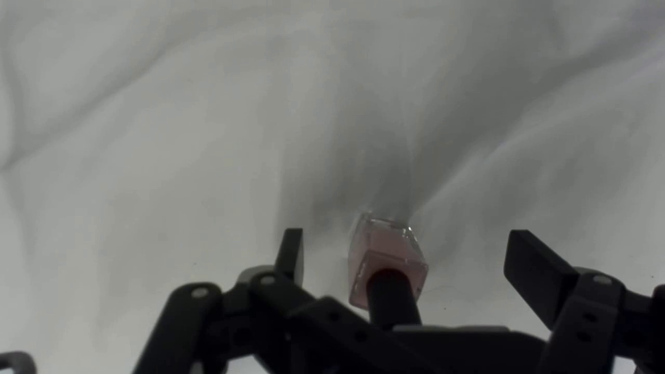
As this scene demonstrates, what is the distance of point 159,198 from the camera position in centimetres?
19.0

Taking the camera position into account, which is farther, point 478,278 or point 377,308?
point 478,278

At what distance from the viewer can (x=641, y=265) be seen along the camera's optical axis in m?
0.204

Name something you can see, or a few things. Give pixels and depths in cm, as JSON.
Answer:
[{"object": "bottle", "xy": [387, 249], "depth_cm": 15.9}]

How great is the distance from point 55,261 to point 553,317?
0.231 meters

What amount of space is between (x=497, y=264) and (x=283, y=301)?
141 millimetres

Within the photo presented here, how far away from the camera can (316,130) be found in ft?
0.595

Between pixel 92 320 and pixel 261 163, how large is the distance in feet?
0.434

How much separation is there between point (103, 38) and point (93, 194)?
74 millimetres

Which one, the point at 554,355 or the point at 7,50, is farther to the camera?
the point at 7,50

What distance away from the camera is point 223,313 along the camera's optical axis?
0.356 ft

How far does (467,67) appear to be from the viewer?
0.173 meters

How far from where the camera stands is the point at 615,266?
0.668ft

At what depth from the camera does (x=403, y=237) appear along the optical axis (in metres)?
0.177

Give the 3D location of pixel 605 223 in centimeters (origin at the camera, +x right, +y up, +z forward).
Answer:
(14.0, -1.8, 19.6)

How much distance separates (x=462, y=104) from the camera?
178mm

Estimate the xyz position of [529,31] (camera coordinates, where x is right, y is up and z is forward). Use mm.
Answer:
(87, 70, 169)

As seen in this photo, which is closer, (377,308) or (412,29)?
(377,308)
